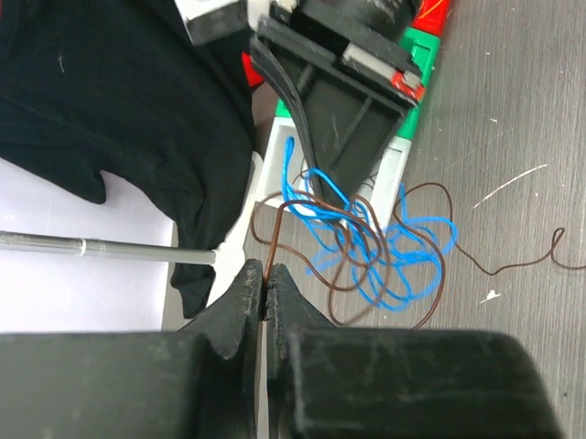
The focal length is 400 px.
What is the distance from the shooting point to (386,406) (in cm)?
3.1

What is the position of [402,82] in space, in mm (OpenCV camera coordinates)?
(59, -75, 220)

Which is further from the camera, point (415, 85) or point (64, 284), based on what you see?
point (64, 284)

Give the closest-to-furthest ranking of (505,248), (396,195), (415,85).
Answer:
(415,85)
(505,248)
(396,195)

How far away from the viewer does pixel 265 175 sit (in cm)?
55.2

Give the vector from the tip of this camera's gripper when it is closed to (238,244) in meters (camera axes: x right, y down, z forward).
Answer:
(-0.081, 0.024, 0.515)

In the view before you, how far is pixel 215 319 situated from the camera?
88 millimetres

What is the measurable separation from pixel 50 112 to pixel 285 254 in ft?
1.274

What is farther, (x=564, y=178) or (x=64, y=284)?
(x=64, y=284)

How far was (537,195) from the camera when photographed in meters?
0.415

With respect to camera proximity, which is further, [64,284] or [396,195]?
[64,284]

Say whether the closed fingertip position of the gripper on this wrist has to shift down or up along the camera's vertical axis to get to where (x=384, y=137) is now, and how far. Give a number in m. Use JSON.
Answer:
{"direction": "up", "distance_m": 0.068}

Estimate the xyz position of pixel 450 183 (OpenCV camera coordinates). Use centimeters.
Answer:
(18.1, -4.2, 47.0)

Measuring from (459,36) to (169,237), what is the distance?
62.5 cm

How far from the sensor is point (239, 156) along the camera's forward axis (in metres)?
0.614

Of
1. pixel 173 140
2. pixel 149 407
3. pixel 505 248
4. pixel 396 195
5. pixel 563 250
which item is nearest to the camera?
pixel 149 407

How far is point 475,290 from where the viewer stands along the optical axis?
1.450ft

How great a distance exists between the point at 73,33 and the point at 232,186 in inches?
11.90

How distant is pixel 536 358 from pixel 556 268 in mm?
91

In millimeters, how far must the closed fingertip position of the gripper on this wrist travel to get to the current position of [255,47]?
140

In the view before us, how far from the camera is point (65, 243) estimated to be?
476mm

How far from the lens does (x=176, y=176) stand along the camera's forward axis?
0.667 meters

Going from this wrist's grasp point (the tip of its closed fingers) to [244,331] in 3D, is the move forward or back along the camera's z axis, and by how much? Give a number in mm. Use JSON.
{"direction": "back", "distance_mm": 69}

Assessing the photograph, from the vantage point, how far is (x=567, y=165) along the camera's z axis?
40.2 cm

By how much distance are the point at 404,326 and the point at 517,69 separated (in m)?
0.314

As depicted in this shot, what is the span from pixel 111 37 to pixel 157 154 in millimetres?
233

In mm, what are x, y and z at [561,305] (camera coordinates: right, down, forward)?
(258, 83, 394)
